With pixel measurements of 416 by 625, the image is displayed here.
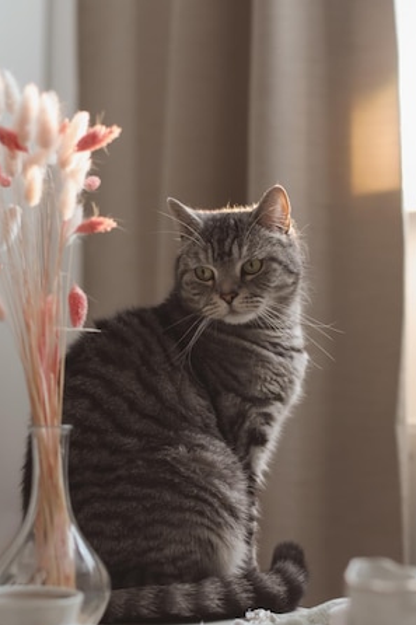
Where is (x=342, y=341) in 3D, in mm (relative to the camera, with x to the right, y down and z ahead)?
(245, 52, 1913)

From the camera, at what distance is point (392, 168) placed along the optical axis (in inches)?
73.7

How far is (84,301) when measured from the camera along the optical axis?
1272mm

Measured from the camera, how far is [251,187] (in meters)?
1.96

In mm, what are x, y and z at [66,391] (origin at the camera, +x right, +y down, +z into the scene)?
(-206, 115, 1521)

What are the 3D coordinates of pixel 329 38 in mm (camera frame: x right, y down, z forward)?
(226, -508, 1963)

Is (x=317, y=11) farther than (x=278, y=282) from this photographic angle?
Yes

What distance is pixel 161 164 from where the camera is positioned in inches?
86.6

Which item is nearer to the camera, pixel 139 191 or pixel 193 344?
pixel 193 344

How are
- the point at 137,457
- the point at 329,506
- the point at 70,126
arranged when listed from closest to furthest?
1. the point at 70,126
2. the point at 137,457
3. the point at 329,506

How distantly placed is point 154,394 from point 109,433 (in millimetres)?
101

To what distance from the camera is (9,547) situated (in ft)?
3.68

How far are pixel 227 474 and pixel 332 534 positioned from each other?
482mm

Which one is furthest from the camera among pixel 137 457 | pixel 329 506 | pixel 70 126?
pixel 329 506

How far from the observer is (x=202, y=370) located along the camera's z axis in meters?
1.61

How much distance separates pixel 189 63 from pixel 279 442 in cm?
78

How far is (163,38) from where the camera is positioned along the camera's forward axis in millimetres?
2216

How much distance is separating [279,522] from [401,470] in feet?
0.80

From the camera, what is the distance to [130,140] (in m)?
2.23

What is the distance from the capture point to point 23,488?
148 cm

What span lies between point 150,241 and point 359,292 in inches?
20.2

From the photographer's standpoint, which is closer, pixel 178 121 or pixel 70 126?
pixel 70 126

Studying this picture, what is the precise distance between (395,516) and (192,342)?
0.51m
